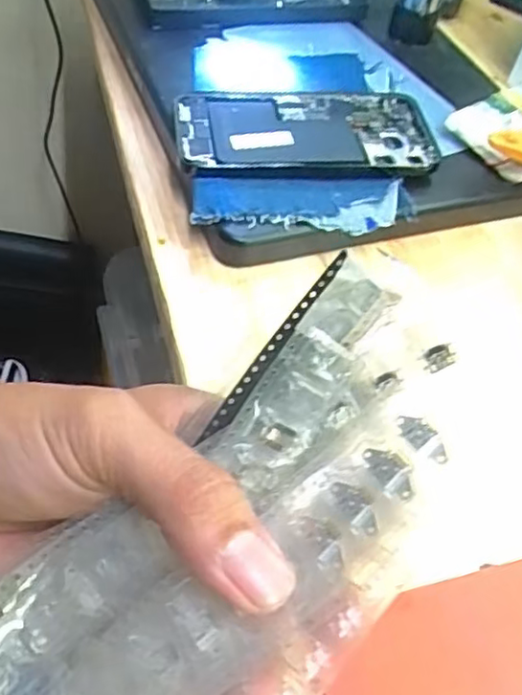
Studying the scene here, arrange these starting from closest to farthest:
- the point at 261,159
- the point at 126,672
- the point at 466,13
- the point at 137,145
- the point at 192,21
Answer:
1. the point at 126,672
2. the point at 261,159
3. the point at 137,145
4. the point at 192,21
5. the point at 466,13

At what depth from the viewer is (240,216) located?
1.185 feet

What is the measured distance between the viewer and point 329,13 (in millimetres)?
478

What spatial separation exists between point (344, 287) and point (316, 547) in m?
0.072

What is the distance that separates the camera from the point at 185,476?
6.30 inches

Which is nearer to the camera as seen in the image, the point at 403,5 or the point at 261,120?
the point at 261,120

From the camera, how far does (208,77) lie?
17.11 inches

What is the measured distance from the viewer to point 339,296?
0.630 feet

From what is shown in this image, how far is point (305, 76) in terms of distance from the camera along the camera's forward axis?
44.3 cm

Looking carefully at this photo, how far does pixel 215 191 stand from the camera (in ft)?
1.217

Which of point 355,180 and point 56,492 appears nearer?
point 56,492

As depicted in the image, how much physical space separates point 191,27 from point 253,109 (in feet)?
0.360

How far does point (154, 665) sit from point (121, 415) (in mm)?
61

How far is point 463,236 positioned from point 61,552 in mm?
319

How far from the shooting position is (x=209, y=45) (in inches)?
17.74

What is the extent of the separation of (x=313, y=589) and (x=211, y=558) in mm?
27

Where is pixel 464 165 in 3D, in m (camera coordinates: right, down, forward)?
(0.126, -0.113, 0.412)

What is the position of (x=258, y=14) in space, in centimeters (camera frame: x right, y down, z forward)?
(-0.2, -23.9, 47.2)

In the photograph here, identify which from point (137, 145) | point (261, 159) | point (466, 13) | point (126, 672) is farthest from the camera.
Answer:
point (466, 13)

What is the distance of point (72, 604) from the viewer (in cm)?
17.5

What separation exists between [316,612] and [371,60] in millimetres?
391

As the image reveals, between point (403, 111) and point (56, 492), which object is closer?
point (56, 492)

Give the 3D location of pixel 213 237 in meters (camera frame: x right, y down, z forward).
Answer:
(-0.027, -0.062, 0.372)
